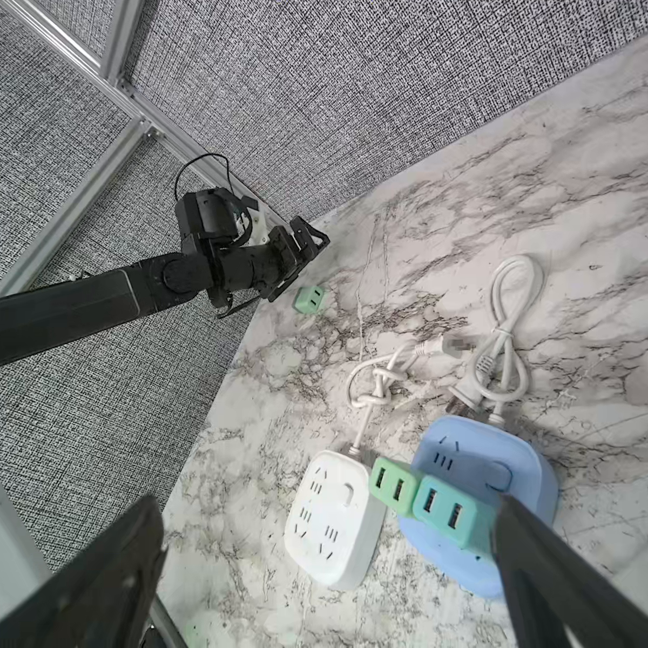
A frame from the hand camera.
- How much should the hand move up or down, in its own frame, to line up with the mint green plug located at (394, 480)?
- 12.3 cm down
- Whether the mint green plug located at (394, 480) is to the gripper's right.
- Yes
